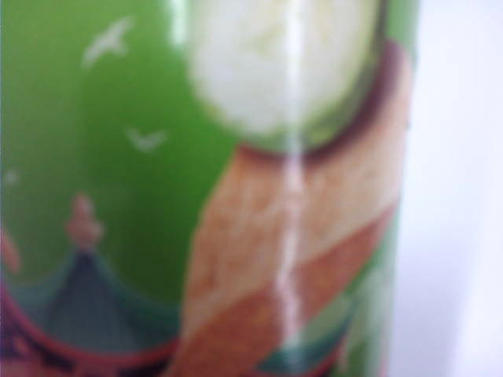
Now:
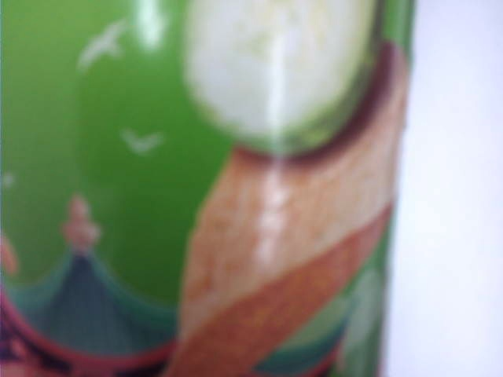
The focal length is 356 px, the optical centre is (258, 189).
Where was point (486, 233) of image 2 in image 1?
out of view
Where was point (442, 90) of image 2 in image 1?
out of view
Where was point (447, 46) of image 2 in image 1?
out of view
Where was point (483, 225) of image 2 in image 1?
out of view
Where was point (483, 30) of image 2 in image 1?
out of view
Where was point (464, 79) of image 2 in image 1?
out of view
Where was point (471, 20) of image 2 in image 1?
out of view
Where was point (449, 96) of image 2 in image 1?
out of view
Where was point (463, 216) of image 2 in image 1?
out of view
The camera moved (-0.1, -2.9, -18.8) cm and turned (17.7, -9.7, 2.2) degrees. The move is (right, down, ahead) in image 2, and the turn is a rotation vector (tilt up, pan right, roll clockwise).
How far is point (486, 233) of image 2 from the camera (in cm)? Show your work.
In image 1: out of view, so can't triangulate
Estimated depth ≈ 25.2 cm
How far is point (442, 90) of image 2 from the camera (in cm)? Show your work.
In image 1: out of view, so can't triangulate
Estimated depth ≈ 27.1 cm
